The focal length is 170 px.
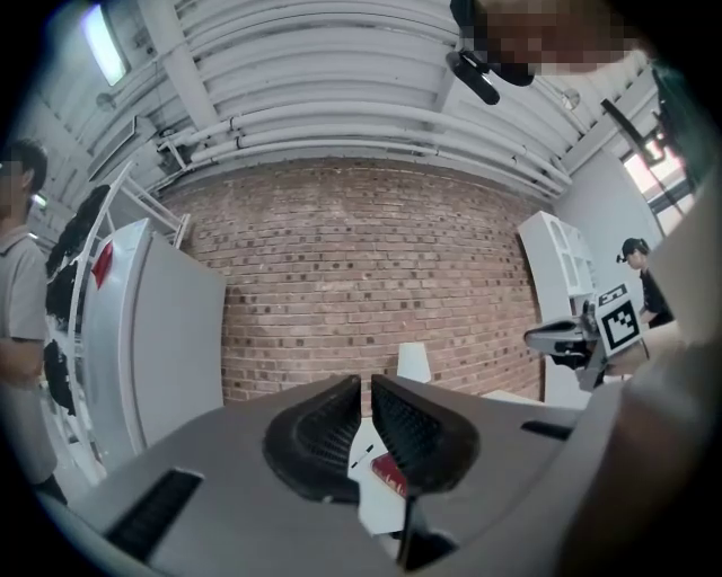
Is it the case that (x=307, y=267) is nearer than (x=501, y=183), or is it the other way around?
(x=307, y=267)

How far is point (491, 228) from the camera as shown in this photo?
1.138 m

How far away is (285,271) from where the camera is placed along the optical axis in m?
0.921

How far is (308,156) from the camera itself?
46.74 inches

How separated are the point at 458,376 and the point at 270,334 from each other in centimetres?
107.6

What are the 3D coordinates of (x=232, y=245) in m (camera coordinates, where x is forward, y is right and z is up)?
(0.939, -0.843, 0.281)

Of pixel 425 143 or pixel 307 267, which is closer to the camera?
pixel 307 267

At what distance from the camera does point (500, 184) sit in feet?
4.377

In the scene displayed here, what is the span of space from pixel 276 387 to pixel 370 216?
1139 mm

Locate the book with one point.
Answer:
(388, 475)

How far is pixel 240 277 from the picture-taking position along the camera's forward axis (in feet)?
2.920

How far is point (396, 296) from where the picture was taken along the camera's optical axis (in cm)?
93.2

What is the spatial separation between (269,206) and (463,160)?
1.625 meters

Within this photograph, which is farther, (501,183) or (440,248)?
(501,183)

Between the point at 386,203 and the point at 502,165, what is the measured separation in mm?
1352

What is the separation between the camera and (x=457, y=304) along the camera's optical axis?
94.8cm

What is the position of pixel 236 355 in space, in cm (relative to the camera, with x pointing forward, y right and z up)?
(77.6, -69.1, -37.2)

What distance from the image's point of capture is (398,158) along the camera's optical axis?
1.255m
